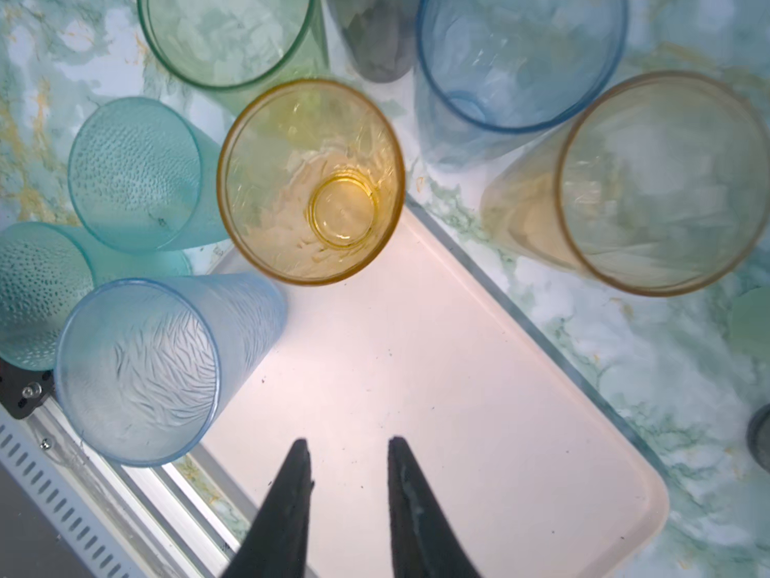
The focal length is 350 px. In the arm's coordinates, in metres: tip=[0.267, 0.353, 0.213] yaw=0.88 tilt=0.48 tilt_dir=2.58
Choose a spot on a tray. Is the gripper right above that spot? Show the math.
Tray: pixel (400, 354)
Going straight down, the gripper lands at: (355, 328)
Error right in the picture: about 0.038 m
Error up in the picture: about -0.021 m
Picture right, in the arm's axes = (cos(yaw), sin(yaw)) = (cos(0.88), sin(0.88)) = (0.637, 0.771)
Picture up, in the arm's axes = (-sin(yaw), cos(yaw)) = (-0.771, 0.637)
Move = error right * picture right + error up * picture up = 0.038 * (0.637, 0.771) + (-0.021) * (-0.771, 0.637) = (0.040, 0.016) m
Target = tip + move = (0.267, 0.353) + (0.040, 0.016) = (0.307, 0.369) m
Length of the move = sqrt(0.040^2 + 0.016^2) = 0.043 m
Lined up (within 0.02 m)? 0.043 >= 0.02, so no
